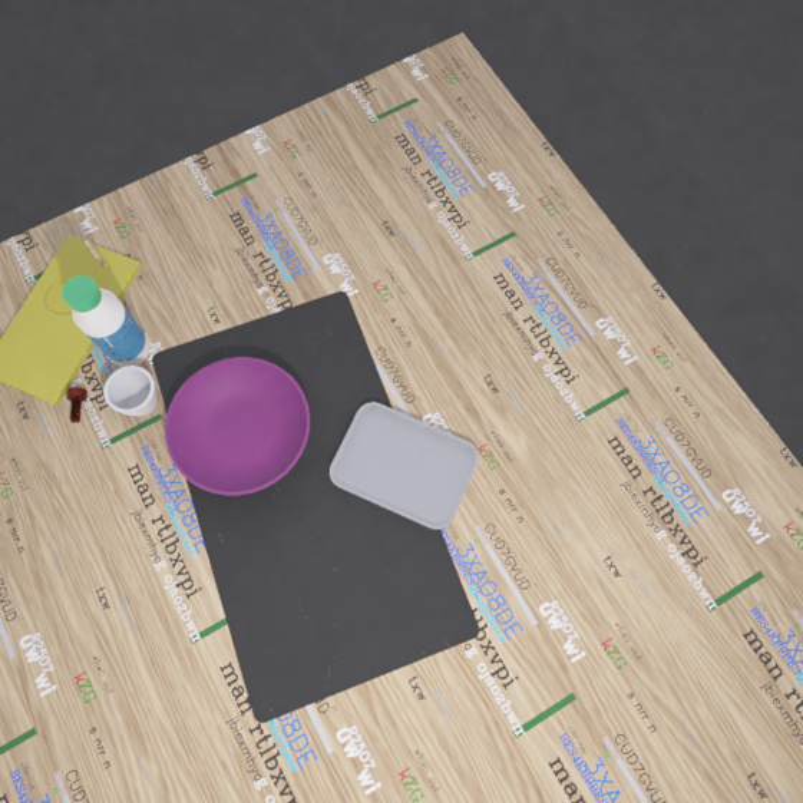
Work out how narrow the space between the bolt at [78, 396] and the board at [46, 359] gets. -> 0.7 cm
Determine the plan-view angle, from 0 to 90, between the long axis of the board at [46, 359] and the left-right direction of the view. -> 68 degrees
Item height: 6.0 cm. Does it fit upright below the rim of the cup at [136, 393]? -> no
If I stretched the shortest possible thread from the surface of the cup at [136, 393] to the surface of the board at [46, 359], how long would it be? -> 5.7 cm
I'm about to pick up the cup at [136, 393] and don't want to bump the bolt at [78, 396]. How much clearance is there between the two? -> 3.3 cm
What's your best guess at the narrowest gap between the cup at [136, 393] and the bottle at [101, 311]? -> 1.7 cm
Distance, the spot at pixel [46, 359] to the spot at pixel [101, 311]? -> 13.2 cm
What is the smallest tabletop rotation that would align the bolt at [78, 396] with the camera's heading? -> 4 degrees
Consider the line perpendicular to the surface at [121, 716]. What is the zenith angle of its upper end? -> 0 degrees
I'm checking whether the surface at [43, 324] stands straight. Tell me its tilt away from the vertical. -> 90 degrees
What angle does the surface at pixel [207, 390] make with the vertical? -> 47 degrees
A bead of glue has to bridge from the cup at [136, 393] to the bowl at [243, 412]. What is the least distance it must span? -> 1.8 cm
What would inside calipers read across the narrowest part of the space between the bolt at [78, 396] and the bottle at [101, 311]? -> 3.7 cm
